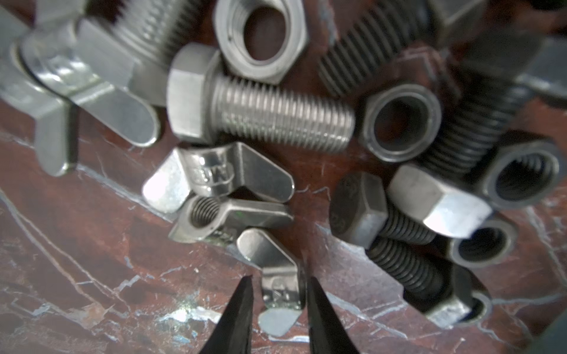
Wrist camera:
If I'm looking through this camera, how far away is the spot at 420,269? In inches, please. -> Maybe 2.9 inches.
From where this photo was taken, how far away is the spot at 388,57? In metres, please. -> The depth is 0.050 metres.
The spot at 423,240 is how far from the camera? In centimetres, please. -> Roughly 6.9 centimetres from the viewpoint.
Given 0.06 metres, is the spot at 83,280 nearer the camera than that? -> no
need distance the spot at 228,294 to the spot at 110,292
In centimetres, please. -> I'd say 7.7 centimetres.
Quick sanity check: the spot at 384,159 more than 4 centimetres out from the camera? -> yes
